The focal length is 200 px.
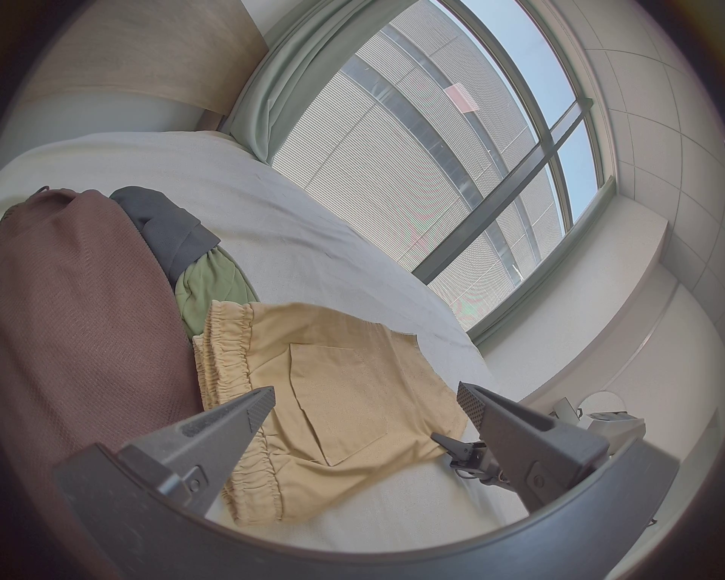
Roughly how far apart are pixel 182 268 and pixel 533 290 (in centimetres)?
242.1

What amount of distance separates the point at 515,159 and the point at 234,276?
75.73 inches

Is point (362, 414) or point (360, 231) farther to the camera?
point (360, 231)

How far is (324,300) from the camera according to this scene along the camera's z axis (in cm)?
36.1

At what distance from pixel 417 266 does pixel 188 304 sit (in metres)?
1.528

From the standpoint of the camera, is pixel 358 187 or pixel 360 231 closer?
pixel 358 187

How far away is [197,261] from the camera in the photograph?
167 mm

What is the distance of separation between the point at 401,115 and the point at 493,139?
0.730 meters

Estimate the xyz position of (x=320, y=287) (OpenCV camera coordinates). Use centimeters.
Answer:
(-8.2, -0.6, 38.1)

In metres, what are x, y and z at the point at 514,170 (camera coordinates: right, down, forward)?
(1.187, -0.943, 1.128)

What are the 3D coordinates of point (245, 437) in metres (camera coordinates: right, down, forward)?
(-0.048, 0.060, 0.060)

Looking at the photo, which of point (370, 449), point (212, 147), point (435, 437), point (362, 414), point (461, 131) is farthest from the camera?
point (461, 131)

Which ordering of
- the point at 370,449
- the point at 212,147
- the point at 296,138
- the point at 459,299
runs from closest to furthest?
1. the point at 370,449
2. the point at 212,147
3. the point at 296,138
4. the point at 459,299

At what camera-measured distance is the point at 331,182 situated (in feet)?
3.359

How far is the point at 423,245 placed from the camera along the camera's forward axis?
1419 mm

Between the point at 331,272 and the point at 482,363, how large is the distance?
107.3 centimetres

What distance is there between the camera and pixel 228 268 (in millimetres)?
200

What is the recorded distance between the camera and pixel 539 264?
156.0cm

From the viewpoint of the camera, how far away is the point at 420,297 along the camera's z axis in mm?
1014

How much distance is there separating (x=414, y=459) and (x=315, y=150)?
124.1 centimetres

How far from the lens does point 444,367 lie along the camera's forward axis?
0.548 metres

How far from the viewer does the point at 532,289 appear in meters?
1.605

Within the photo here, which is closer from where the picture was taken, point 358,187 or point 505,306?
point 358,187
